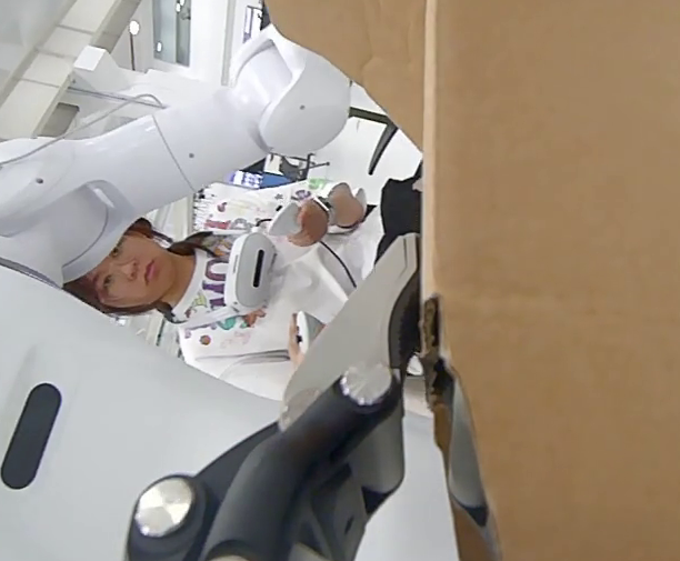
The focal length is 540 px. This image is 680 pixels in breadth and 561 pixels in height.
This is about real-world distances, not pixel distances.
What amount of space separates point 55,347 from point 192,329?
643 millimetres

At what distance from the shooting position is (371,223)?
1.067 meters

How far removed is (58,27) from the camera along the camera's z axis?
5883 mm

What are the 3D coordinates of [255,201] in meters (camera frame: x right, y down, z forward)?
(-0.171, -0.163, 1.104)

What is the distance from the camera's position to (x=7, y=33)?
5476mm

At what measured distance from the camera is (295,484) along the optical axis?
2.93 inches

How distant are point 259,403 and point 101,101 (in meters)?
5.796

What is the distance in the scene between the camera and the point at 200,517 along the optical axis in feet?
0.245

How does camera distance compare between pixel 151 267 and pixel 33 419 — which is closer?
pixel 33 419

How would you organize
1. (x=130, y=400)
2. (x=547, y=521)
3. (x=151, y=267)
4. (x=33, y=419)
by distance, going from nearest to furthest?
(x=547, y=521) < (x=33, y=419) < (x=130, y=400) < (x=151, y=267)

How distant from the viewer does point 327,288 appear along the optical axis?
104.5 centimetres

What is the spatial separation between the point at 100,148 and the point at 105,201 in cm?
5.4

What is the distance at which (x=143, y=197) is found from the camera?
0.591m

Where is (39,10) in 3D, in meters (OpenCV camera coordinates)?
(-3.118, -2.804, 5.757)

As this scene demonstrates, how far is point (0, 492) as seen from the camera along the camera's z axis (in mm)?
378

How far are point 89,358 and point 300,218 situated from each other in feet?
2.074

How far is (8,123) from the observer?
5.388m

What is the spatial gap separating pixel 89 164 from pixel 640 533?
23.44 inches

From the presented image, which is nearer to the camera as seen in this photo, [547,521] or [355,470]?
[547,521]

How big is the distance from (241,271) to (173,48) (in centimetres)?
592.0

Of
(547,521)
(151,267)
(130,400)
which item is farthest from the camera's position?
(151,267)

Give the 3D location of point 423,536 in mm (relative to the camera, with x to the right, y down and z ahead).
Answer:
(79, 244, 521)

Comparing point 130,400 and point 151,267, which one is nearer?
point 130,400
